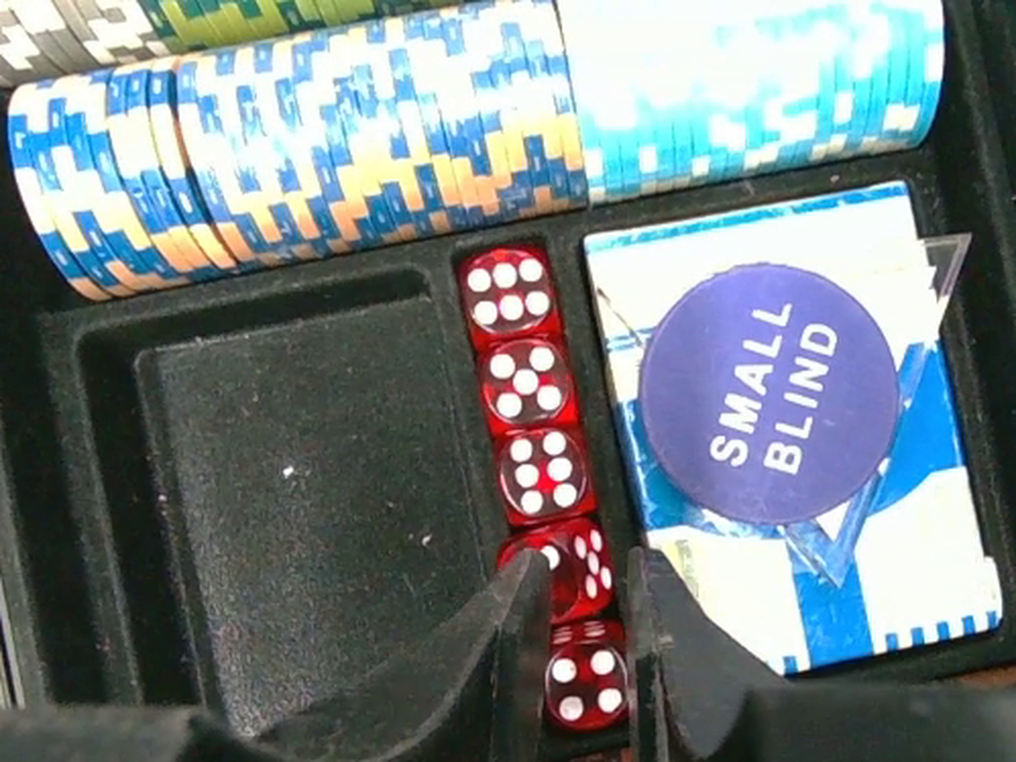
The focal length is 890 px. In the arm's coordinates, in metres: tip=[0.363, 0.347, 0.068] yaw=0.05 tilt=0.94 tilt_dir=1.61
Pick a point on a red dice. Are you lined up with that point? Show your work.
Red dice: pixel (503, 278)
Where the gripper would land if it went straight down: (584, 564)
Gap right in the image ≈ -0.015 m
Gap up in the image ≈ 0.055 m
Image right, in the arm's axes = (cos(yaw), sin(yaw)) = (cos(0.05), sin(0.05)) = (0.999, 0.050)
Image up, in the arm's axes = (-sin(yaw), cos(yaw)) = (-0.050, 0.999)
Move = gap right × image right + gap up × image up = -0.015 × (0.999, 0.050) + 0.055 × (-0.050, 0.999) = (-0.018, 0.054) m
Goal = tip + move = (0.363, 0.347) + (-0.018, 0.054) = (0.345, 0.401) m
Length of the move = √((-0.018)² + 0.054²) = 0.057 m
Lined up (within 0.02 m)? 0.057 ≥ 0.02, so no
